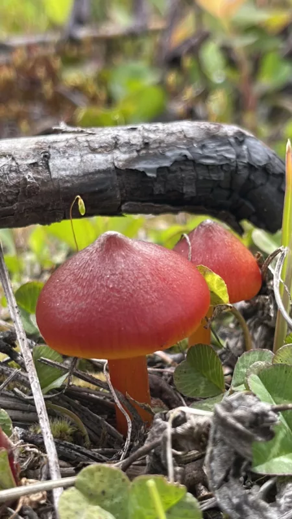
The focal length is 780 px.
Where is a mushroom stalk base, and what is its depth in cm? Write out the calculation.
Position in the image: (131, 386)
Endpoints: (126, 434), (128, 359)
Size in the image = √((128 − 126)² + (434 − 359)²) = 75 px
Physical size ≈ 1.5 cm
Depth = focal length × physical size / size in the image = 780 × 1.5 / 75 = 15.6 cm
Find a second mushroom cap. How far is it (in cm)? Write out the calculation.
Position in the image: (223, 259)
Endpoints: (192, 230), (258, 290)
Size in the image = √((258 − 192)² + (290 − 230)²) = 89 px
Physical size ≈ 1.9 cm
Depth = focal length × physical size / size in the image = 780 × 1.9 / 89 = 16.7 cm
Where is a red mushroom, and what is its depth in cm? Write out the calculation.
Position in the image: (121, 307)
Endpoints: (39, 329), (207, 286)
Size in the image = √((207 − 39)² + (329 − 286)²) = 173 px
Physical size ≈ 3.1 cm
Depth = focal length × physical size / size in the image = 780 × 3.1 / 173 = 14.0 cm
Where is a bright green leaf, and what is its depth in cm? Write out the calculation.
Position in the image: (200, 373)
Endpoints: (196, 396), (205, 344)
Size in the image = √((205 − 196)² + (396 − 344)²) = 53 px
Physical size ≈ 1.0 cm
Depth = focal length × physical size / size in the image = 780 × 1.0 / 53 = 14.7 cm
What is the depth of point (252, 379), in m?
0.136
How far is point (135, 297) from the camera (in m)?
0.139
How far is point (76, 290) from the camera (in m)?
0.142
